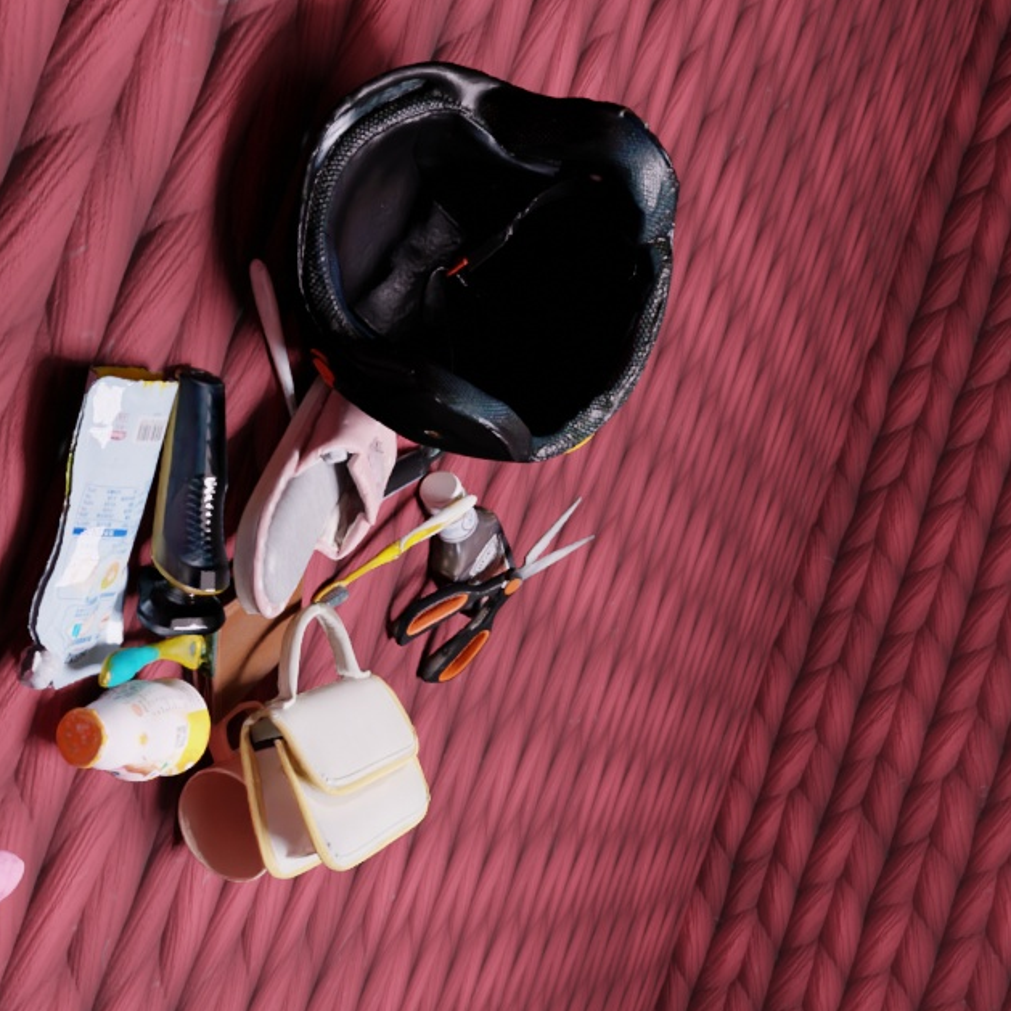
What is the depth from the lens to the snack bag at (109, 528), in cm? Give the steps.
Opposite edges: (134, 368), (63, 687)
True size across the view ≈ 18.9 cm
Apparent size = √((134 - 63)² + (687 - 368)²) = 327 px
Focal length ≈ 1470 px
Depth = focal length · true size / apparent size = 1470 · 18.9 / 327 = 85.0 cm
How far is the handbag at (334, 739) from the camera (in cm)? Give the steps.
Opposite edges: (328, 604), (329, 870)
True size across the view ≈ 18.9 cm
Apparent size = √((329 - 328)² + (870 - 604)²) = 266 px
Depth = focal length · true size / apparent size = 1470 · 18.9 / 266 = 104.4 cm
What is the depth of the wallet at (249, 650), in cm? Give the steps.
Opposite edges: (301, 582), (212, 718)
True size across the view ≈ 11.5 cm
Apparent size = √((301 - 212)² + (718 - 582)²) = 163 px
Depth = focal length · true size / apparent size = 1470 · 11.5 / 163 = 103.7 cm
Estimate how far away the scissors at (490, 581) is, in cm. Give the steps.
Opposite edges: (581, 502), (418, 667)
True size across the view ≈ 21.0 cm
Apparent size = √((581 - 418)² + (667 - 502)²) = 232 px
Depth = focal length · true size / apparent size = 1470 · 21.0 / 232 = 133.1 cm
